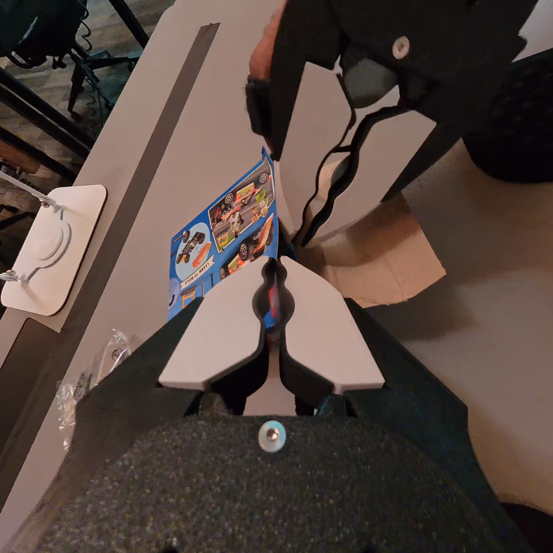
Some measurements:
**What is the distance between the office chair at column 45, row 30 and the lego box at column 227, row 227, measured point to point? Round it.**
253 cm.

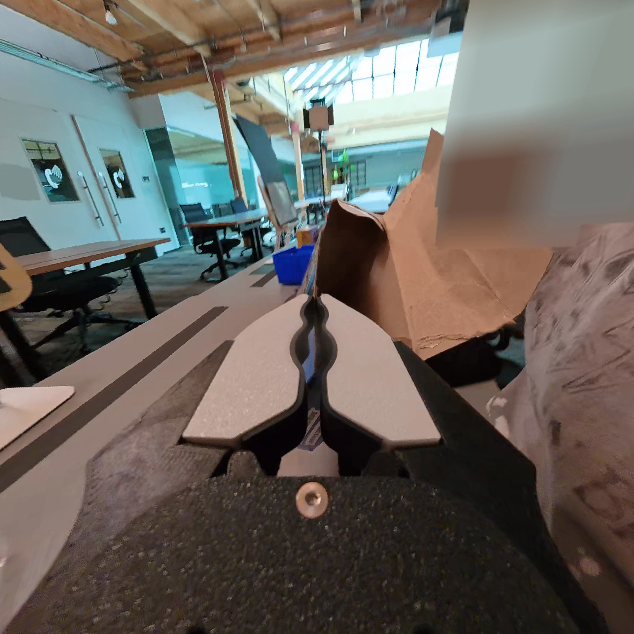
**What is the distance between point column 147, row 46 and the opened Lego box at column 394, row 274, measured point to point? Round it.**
684 cm.

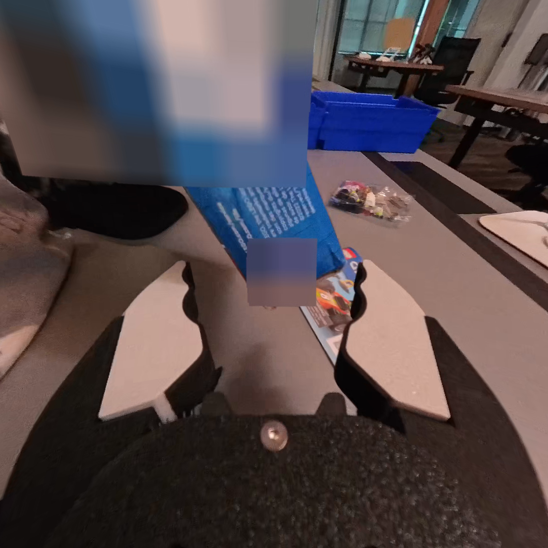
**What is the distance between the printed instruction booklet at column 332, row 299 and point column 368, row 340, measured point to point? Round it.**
19 cm.

